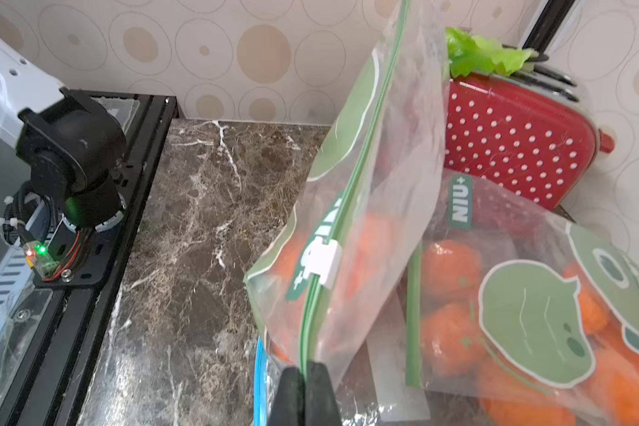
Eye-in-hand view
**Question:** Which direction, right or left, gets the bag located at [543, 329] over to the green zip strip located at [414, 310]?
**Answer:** left

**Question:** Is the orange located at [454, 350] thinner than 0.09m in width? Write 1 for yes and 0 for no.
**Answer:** 1

